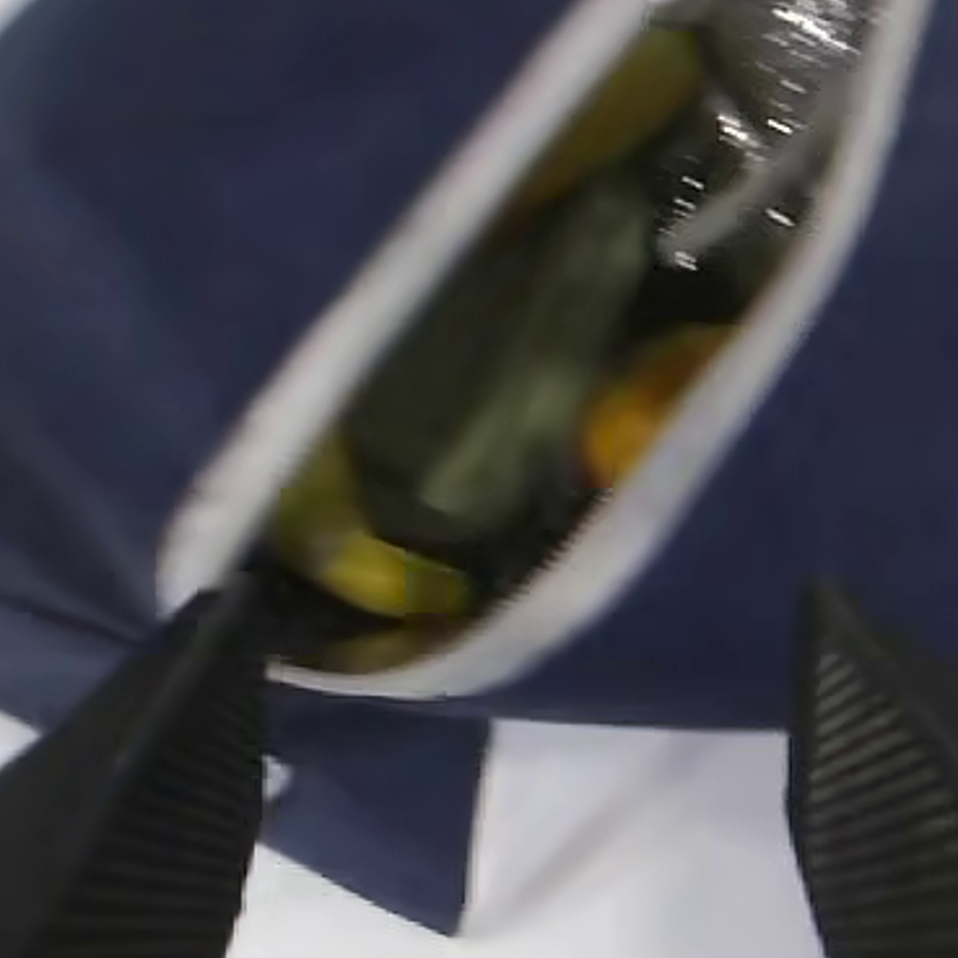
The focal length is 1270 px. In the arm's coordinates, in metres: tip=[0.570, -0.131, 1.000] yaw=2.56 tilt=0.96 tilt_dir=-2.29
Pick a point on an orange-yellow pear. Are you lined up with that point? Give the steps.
Orange-yellow pear: at (639, 408)
Going straight down, the gripper lands at: (344, 945)
Gap right in the picture ≈ 0.065 m
Gap up in the picture ≈ 0.120 m
Picture right, in the arm's axes = (cos(yaw), sin(yaw)) = (cos(2.56), sin(2.56)) = (-0.836, 0.549)
Picture up, in the arm's axes = (-sin(yaw), cos(yaw)) = (-0.549, -0.836)
Move = gap right * picture right + gap up * picture up = 0.065 * (-0.836, 0.549) + 0.120 * (-0.549, -0.836) = (-0.120, -0.065) m
Target = tip + move = (0.570, -0.131) + (-0.120, -0.065) = (0.450, -0.196) m
Distance to move = sqrt((-0.120)^2 + (-0.065)^2) = 0.136 m
Lined up (within 0.02 m)? 0.136 >= 0.02, so no
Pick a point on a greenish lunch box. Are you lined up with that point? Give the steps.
Greenish lunch box: at (517, 356)
Going straight down, the gripper lands at: (344, 945)
Gap right in the picture ≈ 0.031 m
Gap up in the picture ≈ 0.127 m
Picture right, in the arm's axes = (cos(yaw), sin(yaw)) = (cos(2.56), sin(2.56)) = (-0.836, 0.549)
Picture up, in the arm's axes = (-sin(yaw), cos(yaw)) = (-0.549, -0.836)
Move = gap right * picture right + gap up * picture up = 0.031 * (-0.836, 0.549) + 0.127 * (-0.549, -0.836) = (-0.096, -0.089) m
Target = tip + move = (0.570, -0.131) + (-0.096, -0.089) = (0.474, -0.220) m
Distance to move = sqrt((-0.096)^2 + (-0.089)^2) = 0.131 m
Lined up (within 0.02 m)? 0.131 >= 0.02, so no
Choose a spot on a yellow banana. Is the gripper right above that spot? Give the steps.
Yellow banana: at (362, 564)
Going straight down, the gripper lands at: (344, 945)
Gap right in the picture ≈ -0.007 m
Gap up in the picture ≈ 0.055 m
Picture right, in the arm's axes = (cos(yaw), sin(yaw)) = (cos(2.56), sin(2.56)) = (-0.836, 0.549)
Picture up, in the arm's axes = (-sin(yaw), cos(yaw)) = (-0.549, -0.836)
Move = gap right * picture right + gap up * picture up = -0.007 * (-0.836, 0.549) + 0.055 * (-0.549, -0.836) = (-0.024, -0.050) m
Target = tip + move = (0.570, -0.131) + (-0.024, -0.050) = (0.546, -0.181) m
Distance to move = sqrt((-0.024)^2 + (-0.050)^2) = 0.055 m
Lined up (within 0.02 m)? 0.055 >= 0.02, so no
